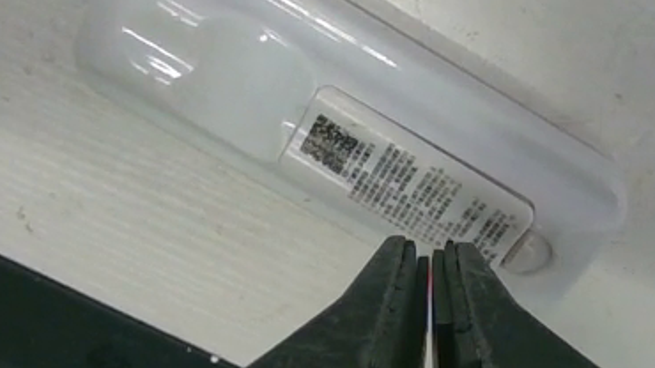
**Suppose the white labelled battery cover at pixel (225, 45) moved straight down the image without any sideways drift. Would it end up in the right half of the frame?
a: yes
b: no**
b

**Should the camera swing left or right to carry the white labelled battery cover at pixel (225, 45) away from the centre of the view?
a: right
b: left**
a

